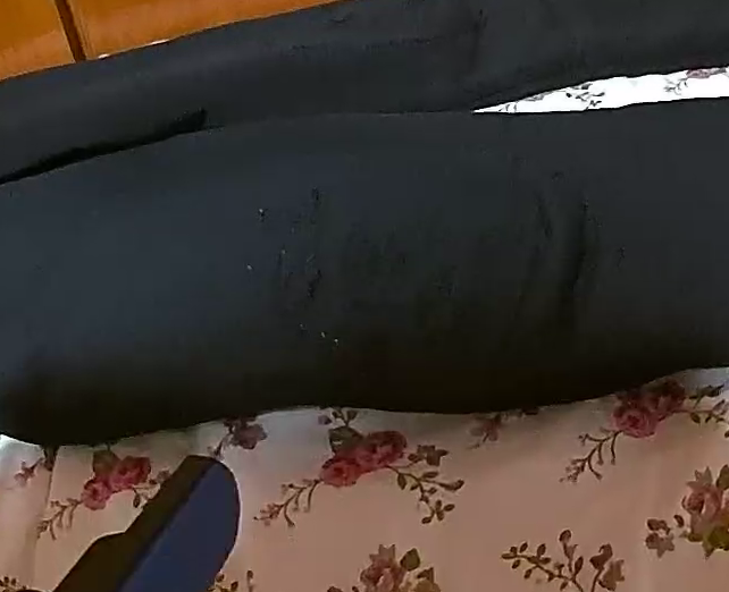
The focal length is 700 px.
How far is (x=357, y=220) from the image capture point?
1.003ft

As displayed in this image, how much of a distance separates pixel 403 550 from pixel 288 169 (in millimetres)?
202

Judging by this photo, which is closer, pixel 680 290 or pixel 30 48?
pixel 680 290

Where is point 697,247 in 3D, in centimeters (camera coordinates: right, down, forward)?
(13.3, -1.9, 25.6)

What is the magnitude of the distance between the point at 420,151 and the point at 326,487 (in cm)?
17.4

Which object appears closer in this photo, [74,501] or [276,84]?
[74,501]

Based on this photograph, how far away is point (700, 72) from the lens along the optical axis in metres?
0.355

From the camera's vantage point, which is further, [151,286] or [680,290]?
[151,286]

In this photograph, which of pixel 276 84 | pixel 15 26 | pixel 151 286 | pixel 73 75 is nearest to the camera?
pixel 151 286

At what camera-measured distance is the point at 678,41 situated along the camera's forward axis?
35.9 centimetres

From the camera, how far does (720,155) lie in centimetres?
29.0

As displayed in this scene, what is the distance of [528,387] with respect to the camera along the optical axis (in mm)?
231

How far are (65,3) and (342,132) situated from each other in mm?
376

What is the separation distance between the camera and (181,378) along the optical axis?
10.36 inches

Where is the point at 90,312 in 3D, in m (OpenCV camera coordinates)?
(-0.125, 0.008, 0.297)

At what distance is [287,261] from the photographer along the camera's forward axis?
297mm

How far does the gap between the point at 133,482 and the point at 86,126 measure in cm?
23.4

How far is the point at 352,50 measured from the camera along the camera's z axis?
37.3 cm

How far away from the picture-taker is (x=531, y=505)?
20.3cm

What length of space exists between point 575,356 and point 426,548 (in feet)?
0.281

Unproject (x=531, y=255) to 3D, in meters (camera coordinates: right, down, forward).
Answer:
(0.066, -0.016, 0.271)

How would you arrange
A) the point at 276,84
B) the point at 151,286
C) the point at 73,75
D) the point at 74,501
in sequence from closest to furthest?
the point at 74,501 → the point at 151,286 → the point at 276,84 → the point at 73,75

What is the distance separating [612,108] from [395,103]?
4.50 inches
